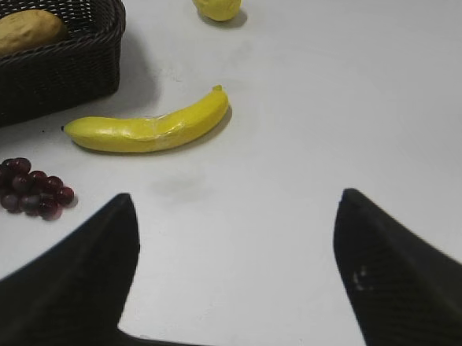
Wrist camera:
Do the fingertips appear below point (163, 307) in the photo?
no
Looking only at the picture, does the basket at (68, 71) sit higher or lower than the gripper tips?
higher
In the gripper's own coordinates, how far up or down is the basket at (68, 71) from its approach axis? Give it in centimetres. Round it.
down by 3 centimetres
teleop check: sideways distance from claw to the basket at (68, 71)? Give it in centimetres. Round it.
left by 18 centimetres
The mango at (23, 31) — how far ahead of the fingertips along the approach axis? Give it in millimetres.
~376 millimetres
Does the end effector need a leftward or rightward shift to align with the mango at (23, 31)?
left
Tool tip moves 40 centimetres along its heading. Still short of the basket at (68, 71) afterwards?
no
